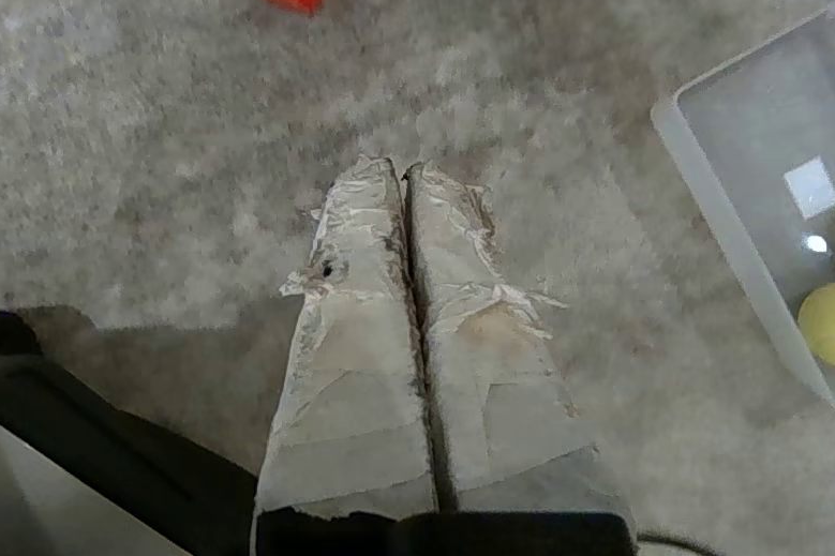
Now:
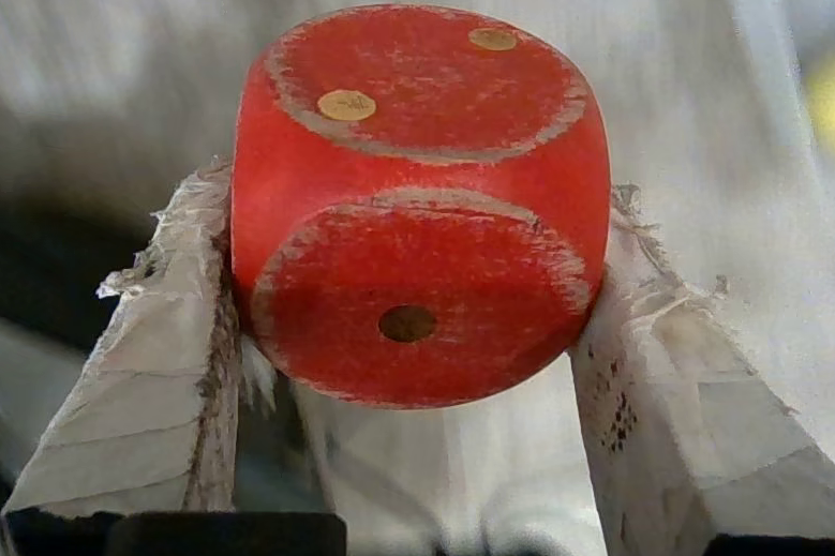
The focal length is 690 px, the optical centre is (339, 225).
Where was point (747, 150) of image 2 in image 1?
[761, 379]
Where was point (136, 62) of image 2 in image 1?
[205, 285]
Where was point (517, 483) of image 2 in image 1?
out of view
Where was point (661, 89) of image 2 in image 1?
[669, 319]
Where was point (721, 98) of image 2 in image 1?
[726, 328]
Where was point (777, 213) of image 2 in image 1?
[806, 445]
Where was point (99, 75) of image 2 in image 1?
[172, 295]
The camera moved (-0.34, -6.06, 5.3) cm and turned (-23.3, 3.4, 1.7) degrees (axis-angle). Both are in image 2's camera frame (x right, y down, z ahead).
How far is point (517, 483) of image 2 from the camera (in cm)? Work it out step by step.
Same point in image 1: out of view, so can't triangulate
Estimated depth ≈ 69.0 cm
